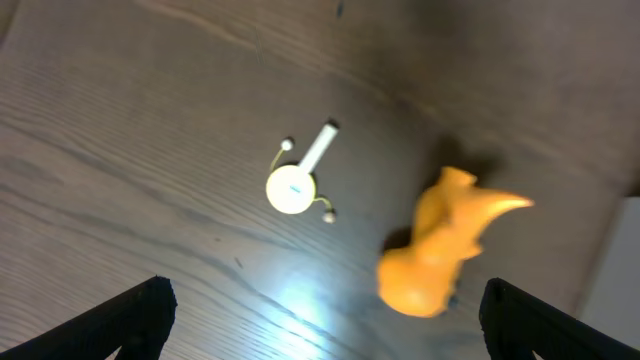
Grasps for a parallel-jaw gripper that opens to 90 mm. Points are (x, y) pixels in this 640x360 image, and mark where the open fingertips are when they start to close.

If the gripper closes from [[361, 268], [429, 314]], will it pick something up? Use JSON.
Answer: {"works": false, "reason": "off_balance"}

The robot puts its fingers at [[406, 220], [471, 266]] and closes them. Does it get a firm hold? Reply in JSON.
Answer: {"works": true}

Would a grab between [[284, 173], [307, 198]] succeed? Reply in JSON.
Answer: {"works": false, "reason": "too_narrow"}

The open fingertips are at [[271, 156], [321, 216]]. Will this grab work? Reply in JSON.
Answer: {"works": true}

